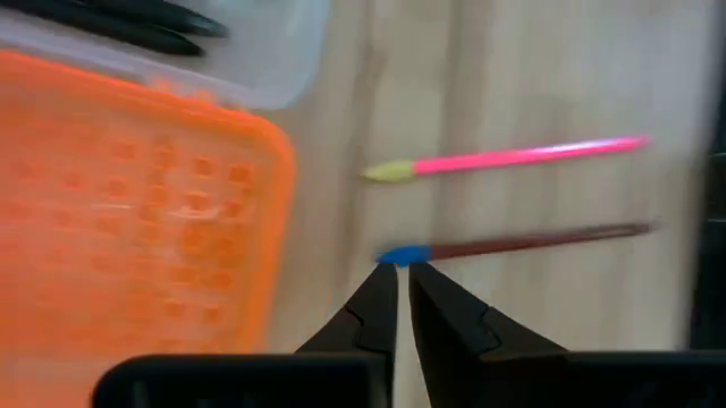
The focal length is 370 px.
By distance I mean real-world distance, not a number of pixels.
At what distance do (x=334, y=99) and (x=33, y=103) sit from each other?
124 mm

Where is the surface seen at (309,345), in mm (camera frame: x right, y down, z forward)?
(-9, 23, 60)

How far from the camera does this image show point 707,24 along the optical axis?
0.750 feet

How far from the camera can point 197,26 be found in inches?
6.31

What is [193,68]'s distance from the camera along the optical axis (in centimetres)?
16.4

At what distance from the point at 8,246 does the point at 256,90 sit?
4.78 inches

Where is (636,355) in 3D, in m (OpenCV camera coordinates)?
(0.026, 0.014, 0.034)

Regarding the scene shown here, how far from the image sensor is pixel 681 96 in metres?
0.227

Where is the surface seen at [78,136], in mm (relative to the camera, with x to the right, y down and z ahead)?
(-121, -30, 153)

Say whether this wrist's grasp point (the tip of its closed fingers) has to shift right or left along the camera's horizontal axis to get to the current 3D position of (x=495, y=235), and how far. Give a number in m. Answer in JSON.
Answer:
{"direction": "right", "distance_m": 0.062}

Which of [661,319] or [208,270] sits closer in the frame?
[208,270]

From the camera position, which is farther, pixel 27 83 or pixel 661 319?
pixel 661 319

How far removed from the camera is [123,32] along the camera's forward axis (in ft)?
0.492

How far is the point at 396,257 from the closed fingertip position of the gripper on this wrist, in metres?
0.083

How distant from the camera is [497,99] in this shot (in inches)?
7.84

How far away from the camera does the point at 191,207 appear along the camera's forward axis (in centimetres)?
16.5

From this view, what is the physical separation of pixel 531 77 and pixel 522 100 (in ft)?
0.046

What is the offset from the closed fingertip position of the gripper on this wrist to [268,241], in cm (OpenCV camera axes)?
(-5.6, -0.3, 6.3)

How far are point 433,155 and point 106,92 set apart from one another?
151mm

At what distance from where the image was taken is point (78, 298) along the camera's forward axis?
6.16 inches

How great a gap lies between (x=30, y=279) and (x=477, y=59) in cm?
23.2

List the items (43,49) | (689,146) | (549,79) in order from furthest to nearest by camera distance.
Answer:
(689,146)
(549,79)
(43,49)

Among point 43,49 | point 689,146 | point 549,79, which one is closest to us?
point 43,49

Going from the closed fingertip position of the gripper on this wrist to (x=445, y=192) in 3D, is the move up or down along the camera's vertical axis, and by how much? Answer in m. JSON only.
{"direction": "up", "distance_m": 0.028}

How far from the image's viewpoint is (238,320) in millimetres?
171

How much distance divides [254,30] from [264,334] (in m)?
0.145

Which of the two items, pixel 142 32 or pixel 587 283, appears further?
pixel 587 283
